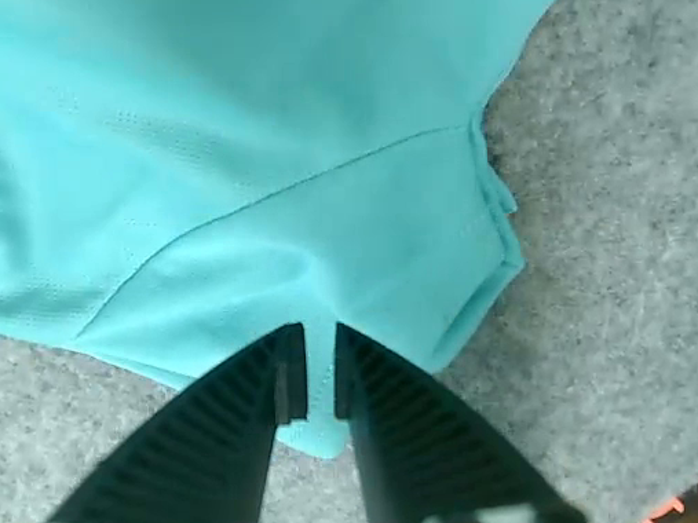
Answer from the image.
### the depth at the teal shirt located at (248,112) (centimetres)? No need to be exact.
17cm

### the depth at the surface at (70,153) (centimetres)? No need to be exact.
17cm

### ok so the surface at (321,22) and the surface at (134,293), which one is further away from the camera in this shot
The surface at (134,293)

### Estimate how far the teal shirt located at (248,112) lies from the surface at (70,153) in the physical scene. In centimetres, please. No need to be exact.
5cm

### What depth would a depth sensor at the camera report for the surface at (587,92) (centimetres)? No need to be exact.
17cm

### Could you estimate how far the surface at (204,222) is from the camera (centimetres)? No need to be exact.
18cm

